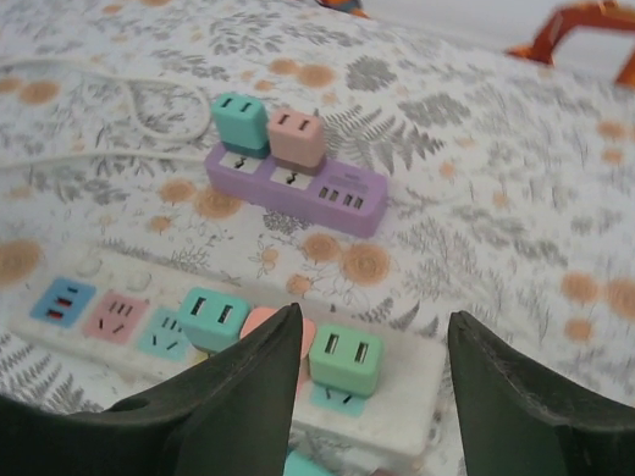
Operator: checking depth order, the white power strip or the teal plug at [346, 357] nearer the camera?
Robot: teal plug
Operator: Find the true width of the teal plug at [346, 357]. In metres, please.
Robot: 0.042
